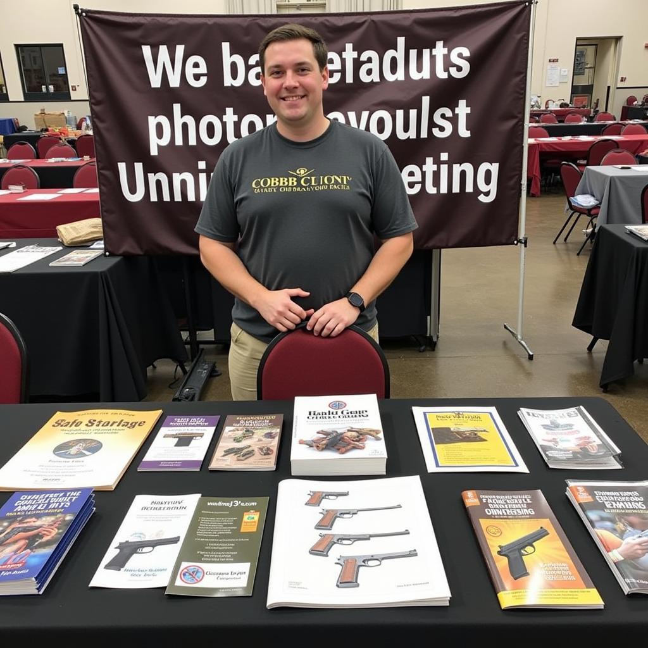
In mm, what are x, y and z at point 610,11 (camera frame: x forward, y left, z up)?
(12719, -6242, 6793)

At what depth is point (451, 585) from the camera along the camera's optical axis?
0.86m

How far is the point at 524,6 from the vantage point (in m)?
2.84

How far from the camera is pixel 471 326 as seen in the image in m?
4.00

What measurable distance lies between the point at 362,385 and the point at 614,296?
7.04 feet

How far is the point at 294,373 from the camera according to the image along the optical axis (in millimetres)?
1636

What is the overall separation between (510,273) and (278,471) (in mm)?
4369

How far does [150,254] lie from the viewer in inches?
122

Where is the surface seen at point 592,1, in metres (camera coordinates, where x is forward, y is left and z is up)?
(12.61, -5.79, 6.95)

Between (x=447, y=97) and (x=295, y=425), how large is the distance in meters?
2.32

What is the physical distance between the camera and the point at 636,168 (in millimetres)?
5512

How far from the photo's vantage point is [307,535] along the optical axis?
3.11 feet

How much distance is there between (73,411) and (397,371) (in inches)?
86.3

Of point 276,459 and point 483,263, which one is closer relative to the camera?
point 276,459

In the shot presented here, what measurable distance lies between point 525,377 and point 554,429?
2049 mm

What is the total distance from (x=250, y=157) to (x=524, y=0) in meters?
1.97

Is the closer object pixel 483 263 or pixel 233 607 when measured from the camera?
pixel 233 607

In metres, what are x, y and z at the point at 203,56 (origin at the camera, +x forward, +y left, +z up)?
(2.89, 0.60, 1.33)

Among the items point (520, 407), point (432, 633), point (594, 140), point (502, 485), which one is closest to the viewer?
point (432, 633)

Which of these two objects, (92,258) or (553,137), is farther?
(553,137)

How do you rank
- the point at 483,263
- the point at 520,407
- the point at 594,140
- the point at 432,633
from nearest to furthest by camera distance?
the point at 432,633
the point at 520,407
the point at 483,263
the point at 594,140

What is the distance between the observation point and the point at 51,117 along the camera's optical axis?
1109 centimetres

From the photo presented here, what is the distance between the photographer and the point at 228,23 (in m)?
2.84
